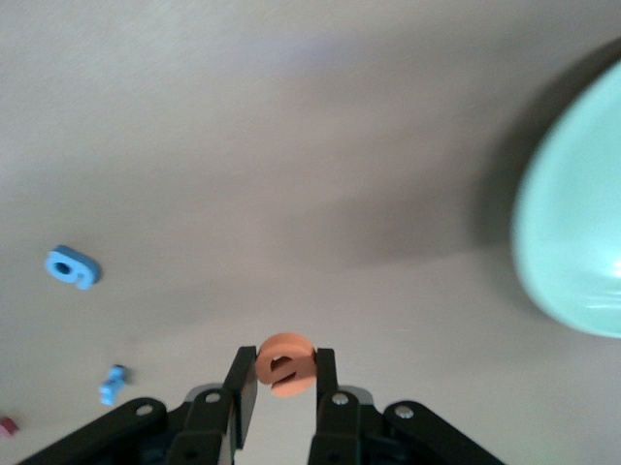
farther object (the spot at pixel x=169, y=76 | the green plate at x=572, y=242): the green plate at x=572, y=242
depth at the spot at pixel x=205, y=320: 29.3 centimetres
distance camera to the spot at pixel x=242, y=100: 21.3 centimetres
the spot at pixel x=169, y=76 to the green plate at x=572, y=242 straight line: 26.7 centimetres
